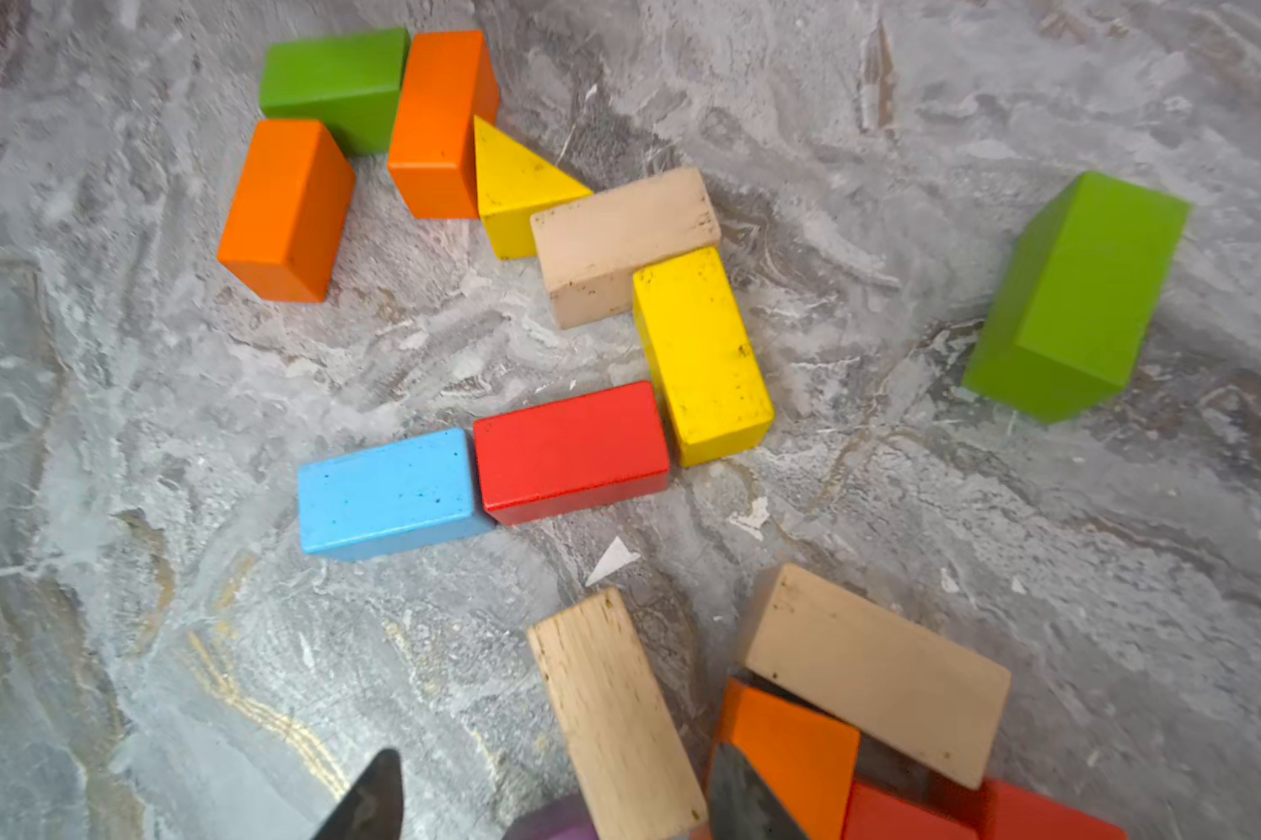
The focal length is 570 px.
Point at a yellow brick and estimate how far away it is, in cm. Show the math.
Pixel: (686, 312)
Opposite edges: (651, 373), (748, 340)
Size in the image = √((748 - 651)² + (373 - 340)²) = 102 px
Physical size ≈ 3.1 cm
Distance = focal length × physical size / size in the image = 570 × 3.1 / 102 = 17.3 cm
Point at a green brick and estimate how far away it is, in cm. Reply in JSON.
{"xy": [1074, 306], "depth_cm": 16.2}
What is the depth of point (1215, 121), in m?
0.200
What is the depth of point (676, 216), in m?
0.187
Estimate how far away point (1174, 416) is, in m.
0.179
